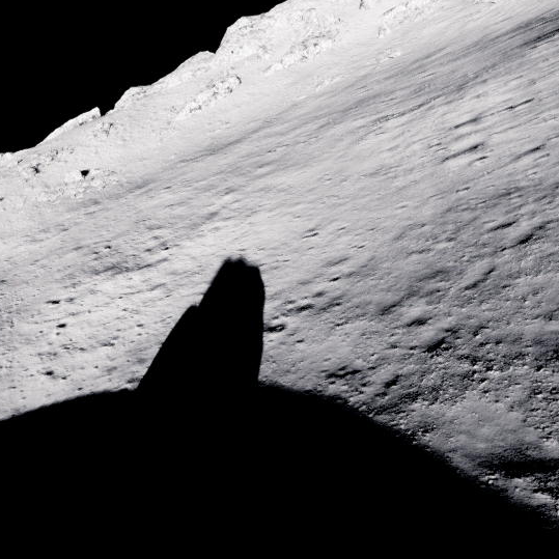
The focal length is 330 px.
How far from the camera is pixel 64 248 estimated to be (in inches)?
1113

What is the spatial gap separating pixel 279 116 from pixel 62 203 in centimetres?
2900

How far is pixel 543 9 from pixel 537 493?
44097 mm

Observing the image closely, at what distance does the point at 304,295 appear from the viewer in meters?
12.7

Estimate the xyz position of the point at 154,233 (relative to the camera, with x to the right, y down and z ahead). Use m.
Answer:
(-9.42, -3.38, 24.71)

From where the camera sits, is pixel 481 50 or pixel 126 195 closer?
pixel 481 50

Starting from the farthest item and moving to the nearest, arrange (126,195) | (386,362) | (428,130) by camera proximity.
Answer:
1. (126,195)
2. (428,130)
3. (386,362)

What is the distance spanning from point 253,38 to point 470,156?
6351 centimetres

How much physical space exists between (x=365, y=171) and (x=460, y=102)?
6812mm

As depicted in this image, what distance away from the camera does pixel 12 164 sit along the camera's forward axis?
169ft

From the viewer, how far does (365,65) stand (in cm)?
4468

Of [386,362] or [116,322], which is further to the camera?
[116,322]

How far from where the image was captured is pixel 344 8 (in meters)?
57.8

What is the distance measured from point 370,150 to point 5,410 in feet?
75.2

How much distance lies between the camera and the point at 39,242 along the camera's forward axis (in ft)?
107

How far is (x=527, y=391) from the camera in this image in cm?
602

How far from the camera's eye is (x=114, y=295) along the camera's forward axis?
63.6 feet

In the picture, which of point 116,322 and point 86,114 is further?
point 86,114

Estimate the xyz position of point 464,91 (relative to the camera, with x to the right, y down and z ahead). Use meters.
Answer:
(10.87, -11.03, 20.60)

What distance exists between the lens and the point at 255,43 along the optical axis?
62250 millimetres

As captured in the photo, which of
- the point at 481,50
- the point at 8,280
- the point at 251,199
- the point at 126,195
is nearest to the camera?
the point at 251,199

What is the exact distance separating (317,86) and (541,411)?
48.0 m

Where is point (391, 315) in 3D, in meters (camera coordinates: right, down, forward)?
(3.19, 1.05, 9.56)
